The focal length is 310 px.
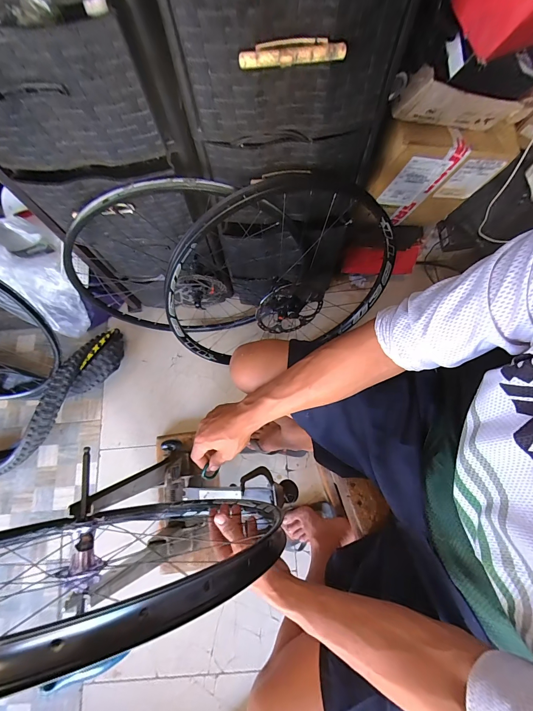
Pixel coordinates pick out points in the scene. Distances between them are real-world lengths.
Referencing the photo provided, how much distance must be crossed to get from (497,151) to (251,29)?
566 mm

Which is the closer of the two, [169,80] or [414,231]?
[169,80]

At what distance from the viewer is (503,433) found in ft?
0.93

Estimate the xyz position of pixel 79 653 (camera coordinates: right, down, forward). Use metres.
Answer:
(-0.127, 0.203, 0.212)

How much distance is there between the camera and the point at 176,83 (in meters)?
0.48

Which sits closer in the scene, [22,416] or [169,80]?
[169,80]

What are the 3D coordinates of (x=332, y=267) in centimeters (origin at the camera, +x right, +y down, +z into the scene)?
(19.5, -26.1, 92.6)

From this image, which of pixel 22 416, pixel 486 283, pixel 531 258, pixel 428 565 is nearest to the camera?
pixel 531 258

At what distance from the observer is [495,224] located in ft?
2.58

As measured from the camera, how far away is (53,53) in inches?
15.20

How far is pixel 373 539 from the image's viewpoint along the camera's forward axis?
0.51 metres

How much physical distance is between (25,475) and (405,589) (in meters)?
1.11

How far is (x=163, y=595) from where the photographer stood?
0.25 m

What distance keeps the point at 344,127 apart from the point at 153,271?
0.63m

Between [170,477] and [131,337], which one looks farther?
[131,337]

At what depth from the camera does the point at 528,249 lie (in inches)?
9.55

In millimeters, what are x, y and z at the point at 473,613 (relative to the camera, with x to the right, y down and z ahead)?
(256, 320, 385)

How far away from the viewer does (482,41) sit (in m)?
0.45

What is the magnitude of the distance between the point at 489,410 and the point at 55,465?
117.3cm

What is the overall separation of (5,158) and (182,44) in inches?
13.95

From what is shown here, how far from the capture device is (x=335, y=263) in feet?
3.00

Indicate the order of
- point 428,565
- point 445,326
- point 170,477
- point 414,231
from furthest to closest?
point 414,231 > point 170,477 > point 428,565 > point 445,326

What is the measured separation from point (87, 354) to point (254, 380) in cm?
71.0
